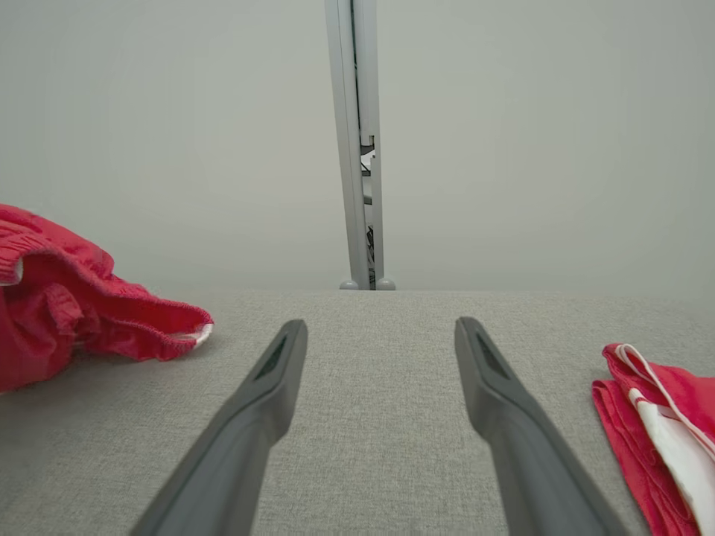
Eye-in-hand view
[request] Tell me which of pixel <568, 176> and pixel <150, 332> is more distant from the lens.
[reply] pixel <568, 176>
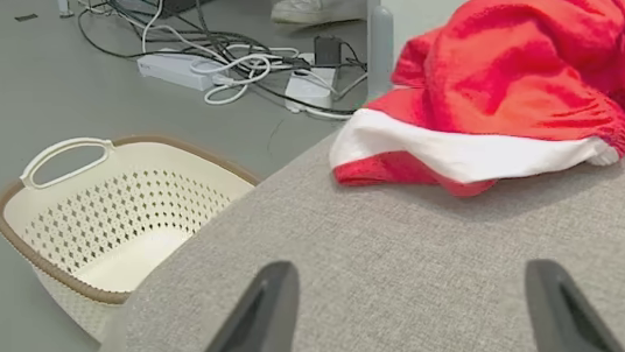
[request] Tell me which of pixel <378, 239> and pixel <484, 296> is more distant from the lens.
[reply] pixel <378, 239>
